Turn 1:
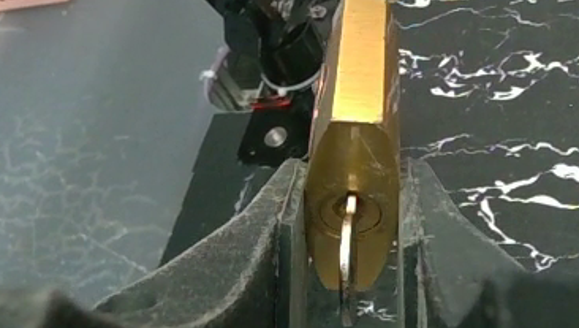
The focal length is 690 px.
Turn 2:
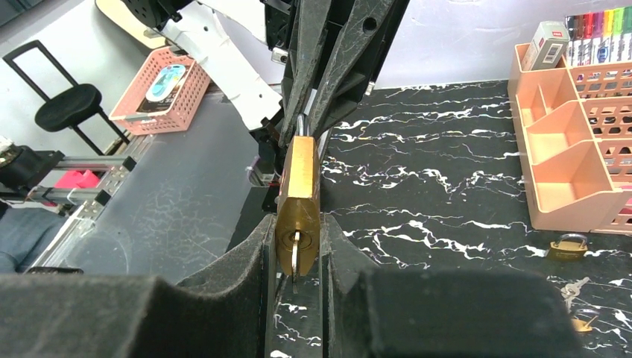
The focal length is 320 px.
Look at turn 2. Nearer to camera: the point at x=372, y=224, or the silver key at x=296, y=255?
the silver key at x=296, y=255
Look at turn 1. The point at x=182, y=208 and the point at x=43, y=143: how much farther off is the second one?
0.127 metres
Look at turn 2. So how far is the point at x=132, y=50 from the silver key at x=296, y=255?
2.794 metres
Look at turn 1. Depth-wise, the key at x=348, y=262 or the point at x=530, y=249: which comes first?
the key at x=348, y=262
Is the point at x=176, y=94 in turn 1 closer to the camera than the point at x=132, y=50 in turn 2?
yes
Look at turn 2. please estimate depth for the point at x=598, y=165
0.391 metres
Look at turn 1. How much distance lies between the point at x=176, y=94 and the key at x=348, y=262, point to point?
0.592 metres
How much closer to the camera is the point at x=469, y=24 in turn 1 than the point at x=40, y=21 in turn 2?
1.227 metres
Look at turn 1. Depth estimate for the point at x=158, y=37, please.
0.761 metres
